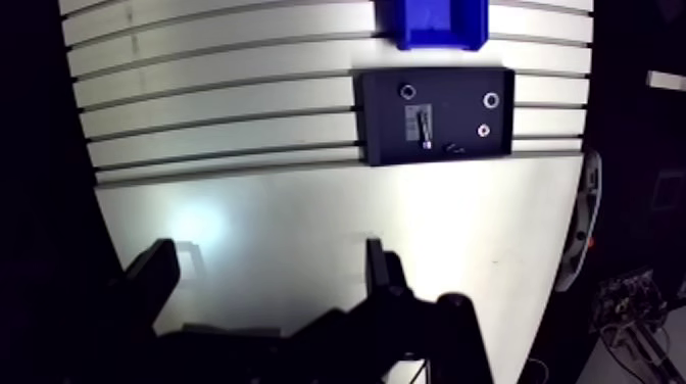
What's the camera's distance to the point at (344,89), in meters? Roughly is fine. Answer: 0.51
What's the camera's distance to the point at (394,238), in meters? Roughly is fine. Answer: 0.60
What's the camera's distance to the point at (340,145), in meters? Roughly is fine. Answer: 0.55
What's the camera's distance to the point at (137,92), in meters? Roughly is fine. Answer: 0.49
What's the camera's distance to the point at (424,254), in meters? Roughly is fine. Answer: 0.62
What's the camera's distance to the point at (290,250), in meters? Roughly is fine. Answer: 0.61
